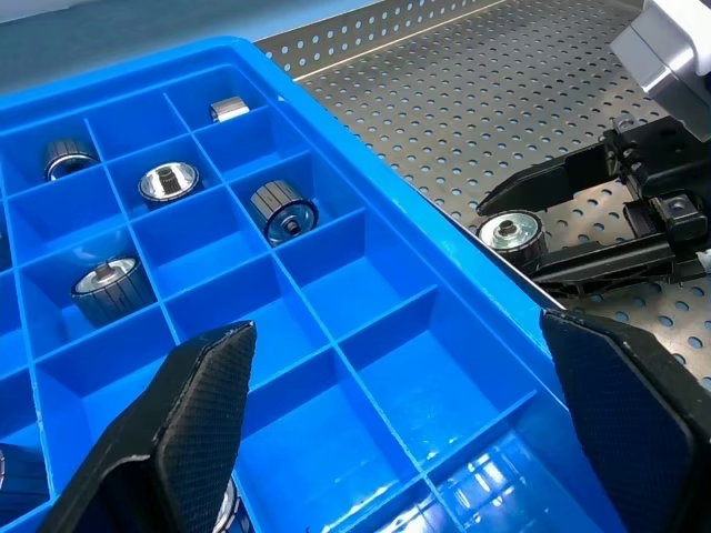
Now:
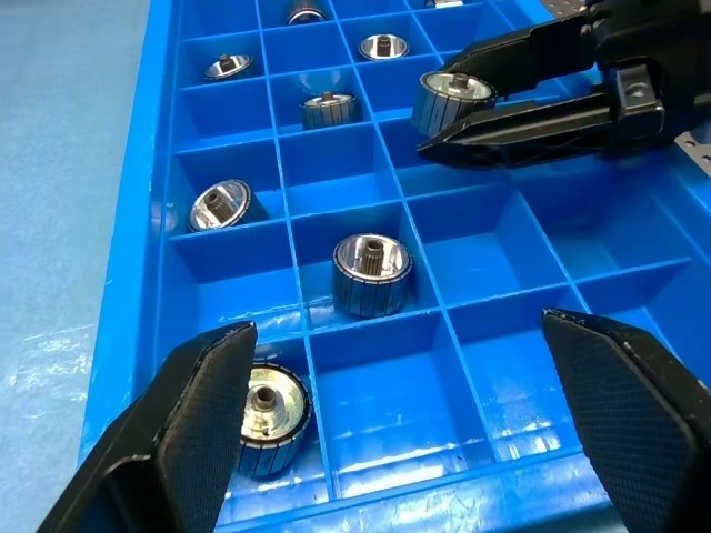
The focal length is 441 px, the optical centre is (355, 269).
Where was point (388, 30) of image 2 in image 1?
[171, 158]
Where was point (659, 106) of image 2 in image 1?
moved
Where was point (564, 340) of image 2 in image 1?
on the gripper
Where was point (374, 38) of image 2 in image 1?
[153, 173]
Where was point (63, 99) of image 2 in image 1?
out of view
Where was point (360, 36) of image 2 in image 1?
[138, 174]
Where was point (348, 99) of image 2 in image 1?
[134, 270]
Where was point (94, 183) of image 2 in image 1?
out of view
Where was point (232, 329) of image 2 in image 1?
on the gripper
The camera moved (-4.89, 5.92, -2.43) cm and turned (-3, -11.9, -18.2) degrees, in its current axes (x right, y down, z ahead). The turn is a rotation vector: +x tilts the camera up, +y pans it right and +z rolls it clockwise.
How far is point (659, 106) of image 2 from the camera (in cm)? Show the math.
In image 1: it moved, so can't triangulate
Depth by eye ≈ 15.7 cm
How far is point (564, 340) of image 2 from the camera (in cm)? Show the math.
In image 1: it moves with the camera, so can't triangulate
Depth by eye ≈ 9.5 cm
